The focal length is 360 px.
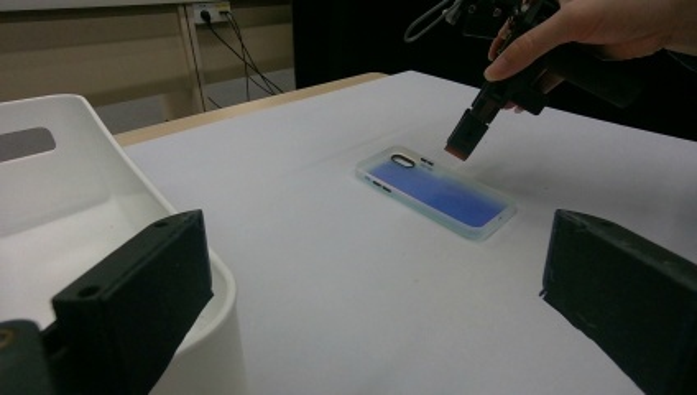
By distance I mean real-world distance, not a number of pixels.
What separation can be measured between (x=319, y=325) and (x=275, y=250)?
0.253 ft

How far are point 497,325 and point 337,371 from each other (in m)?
0.106

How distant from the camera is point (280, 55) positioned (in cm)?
183.4

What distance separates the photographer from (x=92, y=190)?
0.306 meters

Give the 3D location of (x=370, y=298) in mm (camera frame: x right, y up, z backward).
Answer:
(15, -68, -239)

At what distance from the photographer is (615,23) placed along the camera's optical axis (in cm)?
25.1

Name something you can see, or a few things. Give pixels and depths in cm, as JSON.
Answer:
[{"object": "phone case", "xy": [441, 193], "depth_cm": 35.3}, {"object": "white bin", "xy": [66, 190], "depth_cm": 29.3}]

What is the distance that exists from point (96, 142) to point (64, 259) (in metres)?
0.088

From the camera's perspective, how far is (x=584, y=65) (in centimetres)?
28.2

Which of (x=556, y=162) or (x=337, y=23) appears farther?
(x=337, y=23)

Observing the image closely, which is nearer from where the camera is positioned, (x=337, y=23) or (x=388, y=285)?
(x=388, y=285)

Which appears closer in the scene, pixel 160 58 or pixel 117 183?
pixel 117 183

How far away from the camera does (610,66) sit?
0.925 ft

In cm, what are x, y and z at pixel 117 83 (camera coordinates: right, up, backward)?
(-93.8, 46.7, -144.2)

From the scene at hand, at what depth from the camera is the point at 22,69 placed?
124.2 centimetres

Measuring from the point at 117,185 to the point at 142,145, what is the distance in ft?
0.557

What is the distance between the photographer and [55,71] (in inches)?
51.17

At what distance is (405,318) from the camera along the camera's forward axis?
227 millimetres
